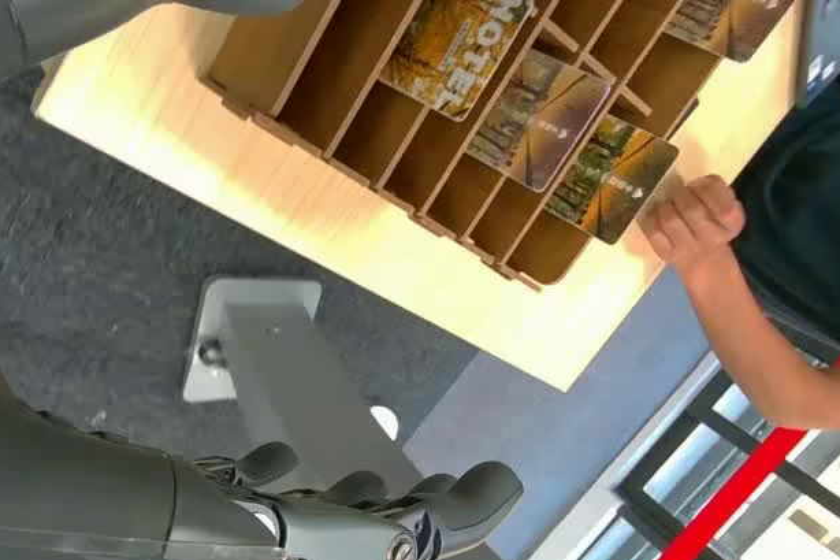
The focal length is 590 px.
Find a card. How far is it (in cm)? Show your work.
Location: (621, 164)
Opposite edges: (580, 226), (645, 130)
Size in pixels = √((645 - 580)² + (226 - 130)²) = 116 px
True size ≈ 5.0 cm
Depth = focal length · true size / size in pixels = 590 · 5.0 / 116 = 25.4 cm
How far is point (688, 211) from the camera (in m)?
0.540
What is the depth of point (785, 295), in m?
0.698
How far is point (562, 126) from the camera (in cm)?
24.1
